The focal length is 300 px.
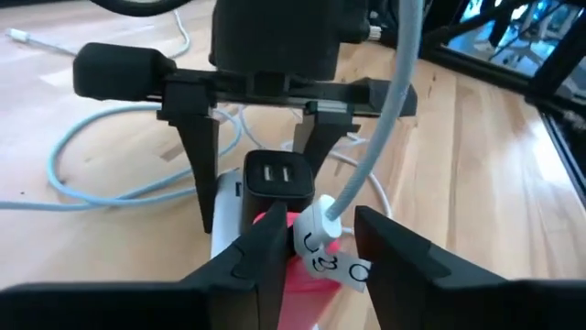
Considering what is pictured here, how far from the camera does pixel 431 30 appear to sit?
58.4 cm

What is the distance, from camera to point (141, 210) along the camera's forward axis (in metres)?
0.19

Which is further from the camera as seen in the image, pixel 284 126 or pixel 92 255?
pixel 284 126

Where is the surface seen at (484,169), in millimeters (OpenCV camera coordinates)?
(197, 2, 306)

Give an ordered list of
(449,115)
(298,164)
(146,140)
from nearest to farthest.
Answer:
1. (298,164)
2. (146,140)
3. (449,115)

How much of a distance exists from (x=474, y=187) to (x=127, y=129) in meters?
0.31

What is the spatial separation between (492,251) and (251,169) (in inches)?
8.03

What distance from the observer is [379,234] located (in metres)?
0.08

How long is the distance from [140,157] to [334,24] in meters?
0.18

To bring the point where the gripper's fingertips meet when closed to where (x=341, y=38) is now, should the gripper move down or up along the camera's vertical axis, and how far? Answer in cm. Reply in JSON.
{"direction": "up", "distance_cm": 7.0}

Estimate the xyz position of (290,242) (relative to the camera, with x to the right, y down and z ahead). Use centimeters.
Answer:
(-0.2, 2.4, 9.7)

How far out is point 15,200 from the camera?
0.578 ft

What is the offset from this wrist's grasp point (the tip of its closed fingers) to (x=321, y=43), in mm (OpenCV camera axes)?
(0, -67, 5)

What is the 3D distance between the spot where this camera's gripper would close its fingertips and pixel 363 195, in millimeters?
140

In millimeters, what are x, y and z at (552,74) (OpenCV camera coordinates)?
(444, -160, 507)

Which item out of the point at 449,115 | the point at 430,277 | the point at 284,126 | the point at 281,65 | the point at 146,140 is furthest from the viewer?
the point at 449,115

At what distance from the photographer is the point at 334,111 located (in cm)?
17.5

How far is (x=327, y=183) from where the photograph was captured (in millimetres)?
245

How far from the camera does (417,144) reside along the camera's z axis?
314 millimetres

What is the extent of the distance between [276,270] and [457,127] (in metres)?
0.35

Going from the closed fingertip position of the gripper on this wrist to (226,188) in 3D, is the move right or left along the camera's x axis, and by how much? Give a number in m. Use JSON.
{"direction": "left", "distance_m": 0.049}

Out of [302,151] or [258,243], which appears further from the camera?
[302,151]

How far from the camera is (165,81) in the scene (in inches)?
6.10

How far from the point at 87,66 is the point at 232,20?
0.268 ft

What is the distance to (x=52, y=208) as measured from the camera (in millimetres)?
178

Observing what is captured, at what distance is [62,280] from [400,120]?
1.084 feet

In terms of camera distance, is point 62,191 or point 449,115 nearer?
point 62,191
